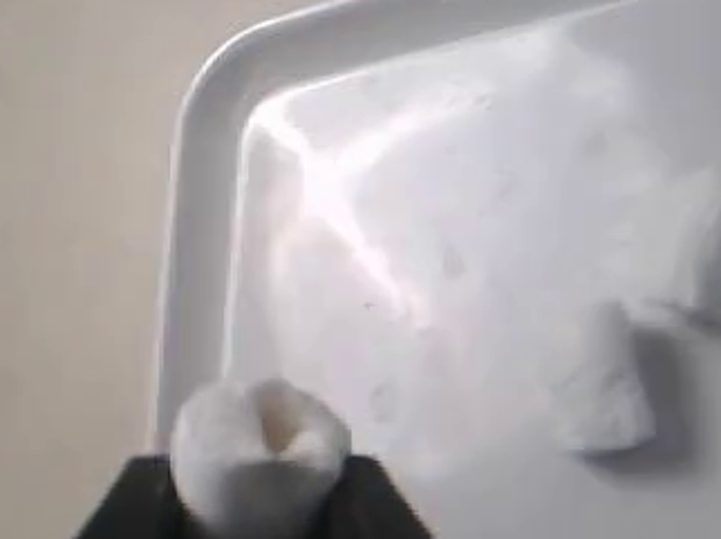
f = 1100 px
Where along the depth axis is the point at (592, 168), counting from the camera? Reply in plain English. 24.0 cm.
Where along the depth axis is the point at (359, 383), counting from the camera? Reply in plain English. 26.1 cm.
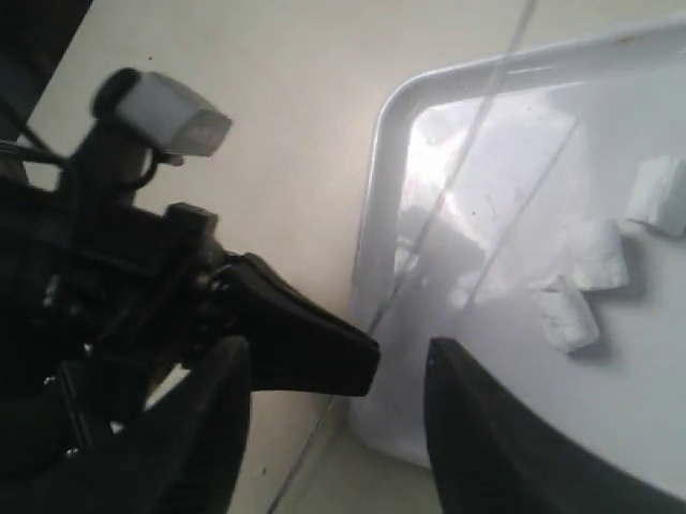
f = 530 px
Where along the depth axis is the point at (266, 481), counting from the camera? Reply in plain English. 30.2 cm.
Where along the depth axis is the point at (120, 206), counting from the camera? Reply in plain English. 18.5 cm.
